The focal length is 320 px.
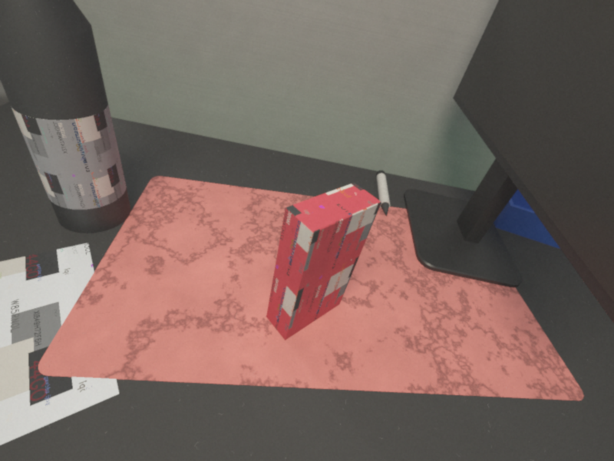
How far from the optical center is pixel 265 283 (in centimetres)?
41.8

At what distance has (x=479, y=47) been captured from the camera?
2.071 feet

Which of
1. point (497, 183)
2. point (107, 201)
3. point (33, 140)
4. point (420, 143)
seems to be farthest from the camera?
point (420, 143)

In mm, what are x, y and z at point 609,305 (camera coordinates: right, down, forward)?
(257, 64, 275)

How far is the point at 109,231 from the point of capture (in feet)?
1.428

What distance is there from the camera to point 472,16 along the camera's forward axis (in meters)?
0.694

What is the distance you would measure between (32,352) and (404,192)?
1.948ft

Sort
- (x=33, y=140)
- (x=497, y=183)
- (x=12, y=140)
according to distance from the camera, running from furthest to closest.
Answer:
(x=12, y=140) > (x=497, y=183) > (x=33, y=140)

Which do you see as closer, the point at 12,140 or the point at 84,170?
the point at 84,170

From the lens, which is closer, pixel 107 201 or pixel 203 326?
pixel 203 326

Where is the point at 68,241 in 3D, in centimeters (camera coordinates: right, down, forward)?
(-30.2, 1.4, 41.0)

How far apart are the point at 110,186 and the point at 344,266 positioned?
0.309 m

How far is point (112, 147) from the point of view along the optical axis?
39.1 centimetres

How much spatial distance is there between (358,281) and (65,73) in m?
0.400

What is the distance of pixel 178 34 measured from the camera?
0.757 meters

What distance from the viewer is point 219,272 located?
0.417 meters

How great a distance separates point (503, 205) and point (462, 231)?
0.271 ft

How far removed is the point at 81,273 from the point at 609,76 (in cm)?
60.4

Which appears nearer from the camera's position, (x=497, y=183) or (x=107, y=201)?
(x=107, y=201)

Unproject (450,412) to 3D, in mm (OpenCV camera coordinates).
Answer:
(149, 189, 336)

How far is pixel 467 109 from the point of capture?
2.058 ft

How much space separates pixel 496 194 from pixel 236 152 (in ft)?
1.544

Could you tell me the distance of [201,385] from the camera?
1.022 feet
